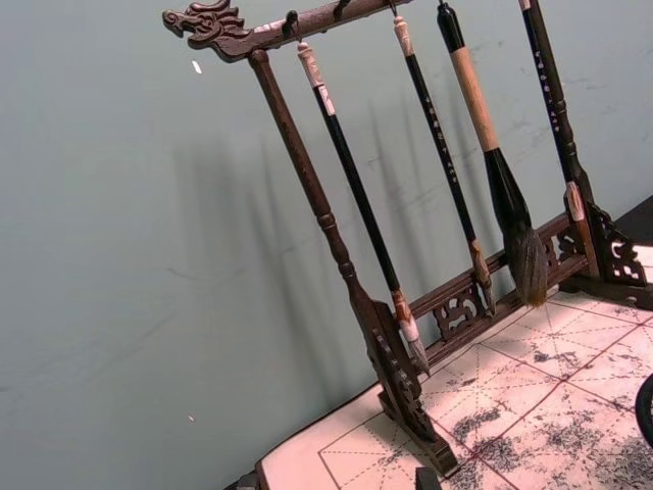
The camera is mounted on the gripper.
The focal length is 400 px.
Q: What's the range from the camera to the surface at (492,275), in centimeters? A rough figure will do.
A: 43 cm
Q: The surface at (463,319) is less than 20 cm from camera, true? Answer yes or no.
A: no
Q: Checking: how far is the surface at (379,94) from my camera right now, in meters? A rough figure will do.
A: 0.45 m
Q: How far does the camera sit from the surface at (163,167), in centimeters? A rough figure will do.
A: 39 cm
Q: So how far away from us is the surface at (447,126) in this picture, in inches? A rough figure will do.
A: 20 in
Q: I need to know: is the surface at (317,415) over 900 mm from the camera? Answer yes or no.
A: no
